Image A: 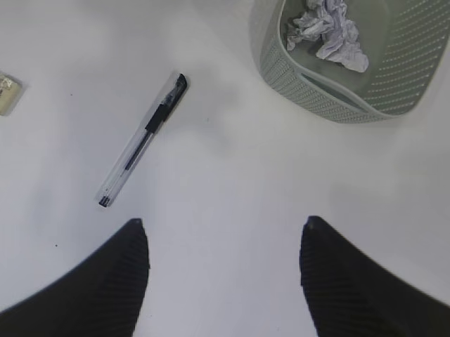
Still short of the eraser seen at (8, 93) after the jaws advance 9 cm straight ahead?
yes
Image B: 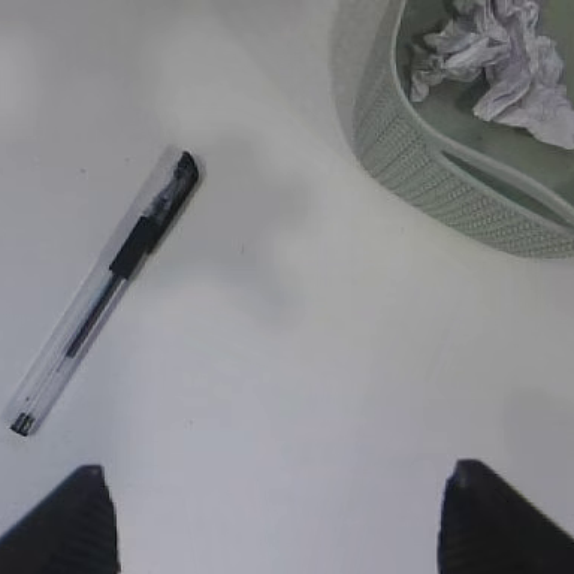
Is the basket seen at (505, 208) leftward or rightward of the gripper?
right
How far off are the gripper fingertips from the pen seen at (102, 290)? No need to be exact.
about 24 cm
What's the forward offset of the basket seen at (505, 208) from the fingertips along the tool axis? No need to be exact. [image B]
about 20 cm
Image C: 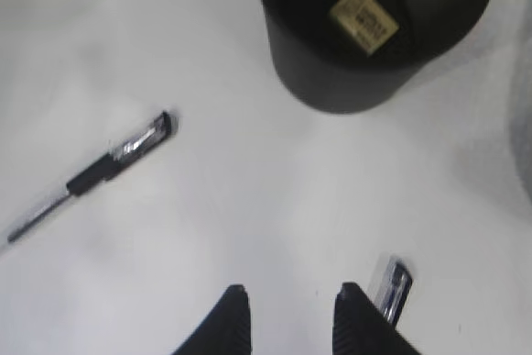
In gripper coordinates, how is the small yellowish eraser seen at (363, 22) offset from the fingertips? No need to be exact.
right: 4 cm; up: 6 cm; forward: 15 cm
